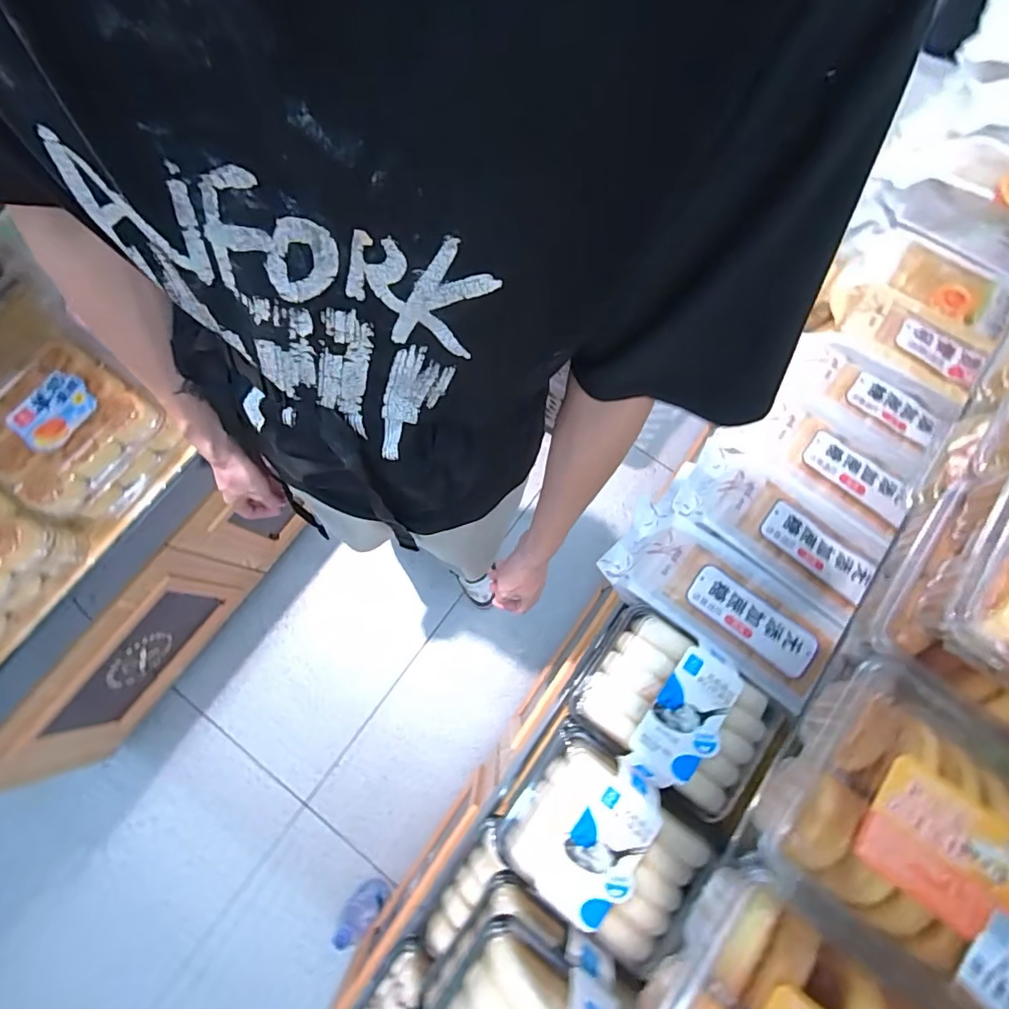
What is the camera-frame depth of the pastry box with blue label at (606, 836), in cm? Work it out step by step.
Opposite edges: (525, 789), (677, 911)
Real size across the view ≈ 20.6 cm
Apparent size = √((677 − 525)² + (911 − 789)²) = 195 px
Focal length ≈ 500 px
Distance = focal length × real size ÷ apparent size = 500 × 20.6 ÷ 195 = 52.8 cm
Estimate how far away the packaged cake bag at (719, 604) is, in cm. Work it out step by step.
Opposite edges: (624, 535), (821, 672)
Real size across the view ≈ 29.0 cm
Apparent size = √((821 − 624)² + (672 − 535)²) = 240 px
Distance = focal length × real size ÷ apparent size = 500 × 29.0 ÷ 240 = 60.4 cm
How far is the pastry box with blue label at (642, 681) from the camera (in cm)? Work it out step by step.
Opposite edges: (598, 659), (754, 774)
Real size across the view ≈ 21.5 cm
Apparent size = √((754 − 598)² + (774 − 659)²) = 194 px
Distance = focal length × real size ÷ apparent size = 500 × 21.5 ÷ 194 = 55.4 cm
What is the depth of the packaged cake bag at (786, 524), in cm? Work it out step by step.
Opposite edges: (695, 456), (869, 582)
Real size across the view ≈ 26.5 cm
Apparent size = √((869 − 695)² + (582 − 456)²) = 215 px
Distance = focal length × real size ÷ apparent size = 500 × 26.5 ÷ 215 = 61.6 cm
